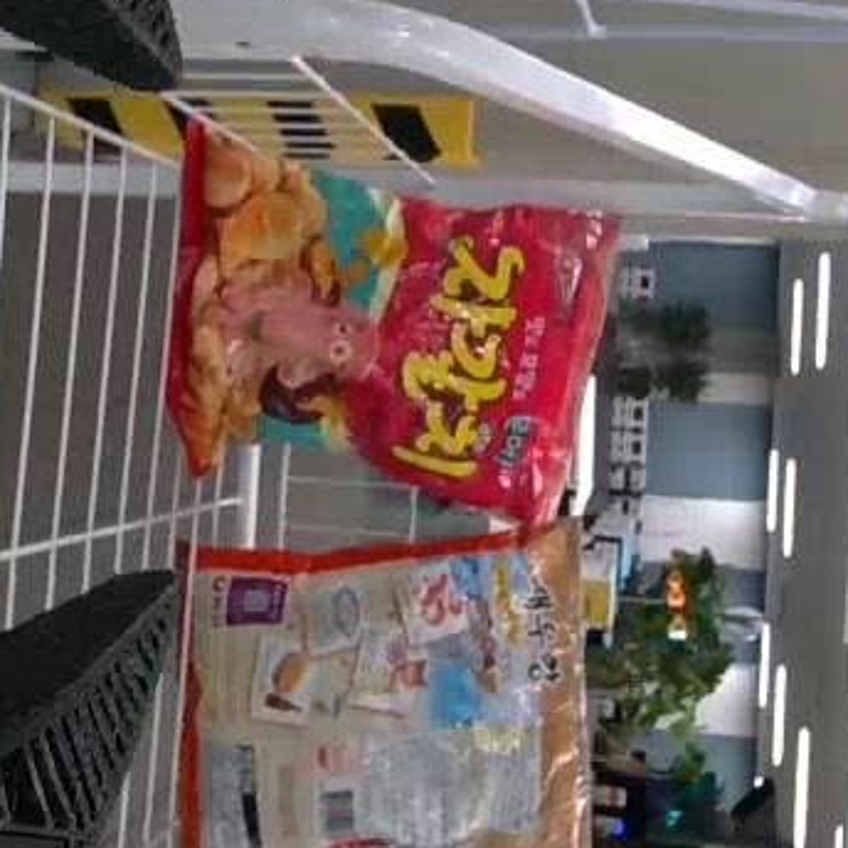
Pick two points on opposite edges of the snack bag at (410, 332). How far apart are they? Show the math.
Real size ≈ 20.6 cm
Edges: (179, 295), (590, 361)
Size in the image = √((590 - 179)² + (361 - 295)²) = 416 px
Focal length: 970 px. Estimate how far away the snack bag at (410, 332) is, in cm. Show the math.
Distance = focal length × real size / size in the image = 970 × 20.6 / 416 = 48.0 cm
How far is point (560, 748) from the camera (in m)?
0.49
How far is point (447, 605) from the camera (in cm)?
49.0
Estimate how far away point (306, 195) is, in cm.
46.9
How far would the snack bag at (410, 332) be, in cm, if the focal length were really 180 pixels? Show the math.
Distance = focal length × real size / size in the image = 180 × 20.6 / 416 = 8.9 cm
